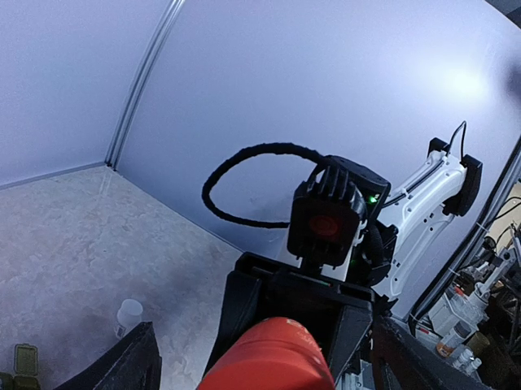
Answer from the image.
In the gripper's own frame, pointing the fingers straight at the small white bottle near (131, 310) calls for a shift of 0.163 m left and 0.181 m down.
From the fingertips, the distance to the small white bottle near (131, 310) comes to 0.290 m.
